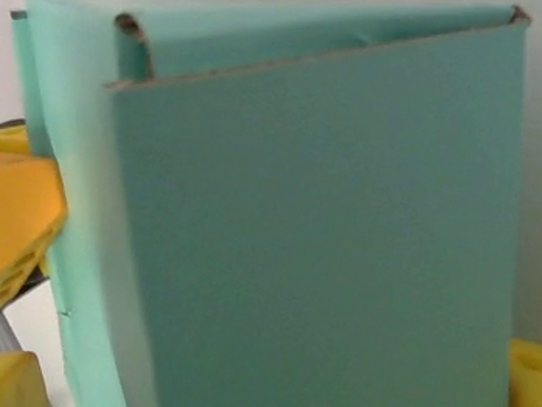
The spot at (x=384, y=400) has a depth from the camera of 0.068 m.
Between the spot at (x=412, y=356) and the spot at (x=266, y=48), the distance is 0.036 m.
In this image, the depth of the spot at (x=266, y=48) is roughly 0.055 m.
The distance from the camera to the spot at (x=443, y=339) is 0.068 m.
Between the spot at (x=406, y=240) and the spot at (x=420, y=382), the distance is 0.017 m.
